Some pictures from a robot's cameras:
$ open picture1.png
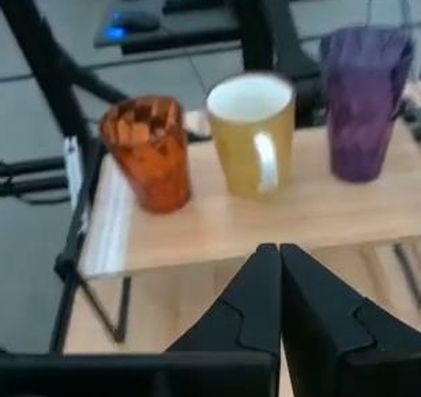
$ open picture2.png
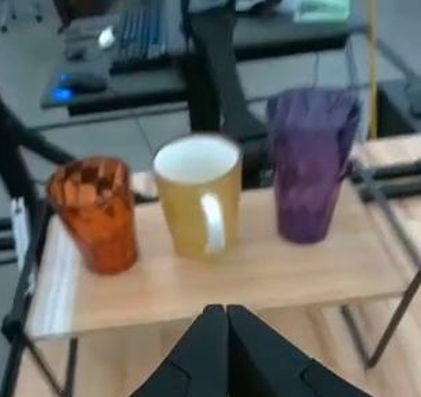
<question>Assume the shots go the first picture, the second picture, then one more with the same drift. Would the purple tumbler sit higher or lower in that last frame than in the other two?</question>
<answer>lower</answer>
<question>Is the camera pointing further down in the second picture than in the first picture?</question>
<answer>no</answer>
